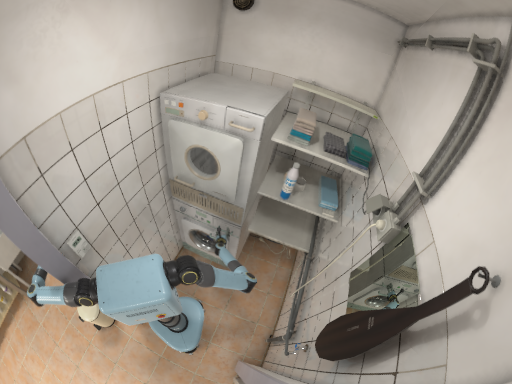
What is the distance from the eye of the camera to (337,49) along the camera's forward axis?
0.990m

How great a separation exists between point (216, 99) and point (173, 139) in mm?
351

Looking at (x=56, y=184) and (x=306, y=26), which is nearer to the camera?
(x=56, y=184)

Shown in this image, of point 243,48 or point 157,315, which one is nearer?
point 157,315

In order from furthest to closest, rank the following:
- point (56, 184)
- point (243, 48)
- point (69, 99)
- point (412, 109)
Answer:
point (243, 48)
point (412, 109)
point (56, 184)
point (69, 99)

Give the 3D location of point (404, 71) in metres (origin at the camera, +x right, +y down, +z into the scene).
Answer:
(0.821, -0.666, 0.756)

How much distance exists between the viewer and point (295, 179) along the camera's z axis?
119.5 centimetres

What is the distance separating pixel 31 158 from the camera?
364 millimetres

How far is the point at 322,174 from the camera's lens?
1601 millimetres

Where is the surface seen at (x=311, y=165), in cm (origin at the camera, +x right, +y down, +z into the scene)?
(46.7, -22.3, 164.0)

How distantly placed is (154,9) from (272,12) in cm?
76.5

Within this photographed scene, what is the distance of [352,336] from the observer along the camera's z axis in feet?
1.459

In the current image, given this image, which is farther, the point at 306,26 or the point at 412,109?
the point at 306,26

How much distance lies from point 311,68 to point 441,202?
1.145m

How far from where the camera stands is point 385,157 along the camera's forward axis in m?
0.851

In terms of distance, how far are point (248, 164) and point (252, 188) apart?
9.94 inches

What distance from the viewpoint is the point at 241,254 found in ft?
7.172

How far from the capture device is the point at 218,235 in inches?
54.55

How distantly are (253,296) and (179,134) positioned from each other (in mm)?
1665

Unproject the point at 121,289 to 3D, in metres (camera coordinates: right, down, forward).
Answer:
(-0.494, 0.358, 0.564)

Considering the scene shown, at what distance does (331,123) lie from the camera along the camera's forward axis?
4.418 ft

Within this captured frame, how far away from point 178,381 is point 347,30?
2.966 metres

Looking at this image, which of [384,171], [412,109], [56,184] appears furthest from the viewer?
[384,171]
